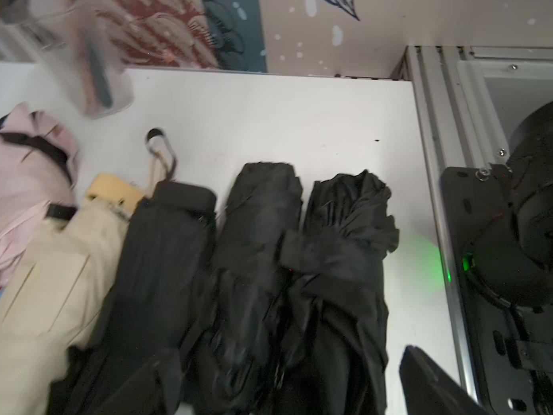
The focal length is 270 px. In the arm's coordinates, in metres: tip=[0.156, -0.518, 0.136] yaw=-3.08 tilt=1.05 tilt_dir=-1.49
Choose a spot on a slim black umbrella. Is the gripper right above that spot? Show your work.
Slim black umbrella: pixel (328, 397)
Where the gripper would land: (296, 372)
Error right in the image ≈ 0.016 m
Error up in the image ≈ -0.011 m
Image right, in the arm's axes = (cos(yaw), sin(yaw)) = (cos(-3.08), sin(-3.08)) = (-0.998, -0.062)
Image up, in the arm's axes = (-sin(yaw), cos(yaw)) = (0.062, -0.998)
Move = error right * image right + error up * image up = 0.016 * (-0.998, -0.062) + (-0.011) * (0.062, -0.998) = (-0.017, 0.010) m
Goal = tip + move = (0.156, -0.518) + (-0.017, 0.010) = (0.139, -0.508) m
Distance to move = sqrt((-0.017)^2 + 0.010^2) = 0.01972 m
Lined up (within 0.02 m)? 0.01972 < 0.02, so yes
